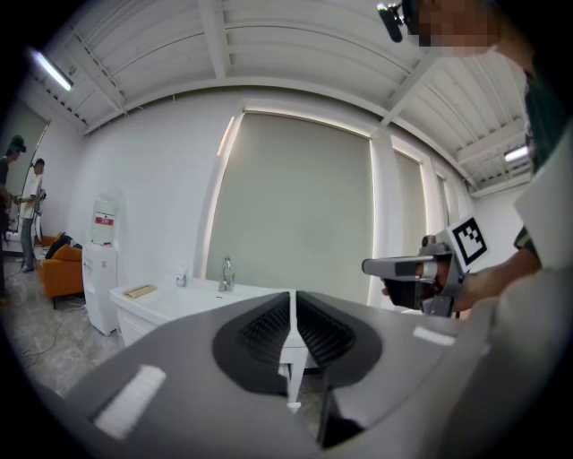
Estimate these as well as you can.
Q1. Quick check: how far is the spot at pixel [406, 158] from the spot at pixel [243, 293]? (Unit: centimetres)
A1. 263.8 centimeters.

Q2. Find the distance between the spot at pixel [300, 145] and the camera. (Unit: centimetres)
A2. 126.6 centimeters.

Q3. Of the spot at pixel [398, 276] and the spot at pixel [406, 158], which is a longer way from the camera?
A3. The spot at pixel [406, 158].

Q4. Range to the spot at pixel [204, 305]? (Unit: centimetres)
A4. 71.8 centimeters.

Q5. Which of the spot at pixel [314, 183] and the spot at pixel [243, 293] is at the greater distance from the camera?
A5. The spot at pixel [314, 183].

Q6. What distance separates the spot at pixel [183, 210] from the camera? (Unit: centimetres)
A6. 89.1 centimeters.

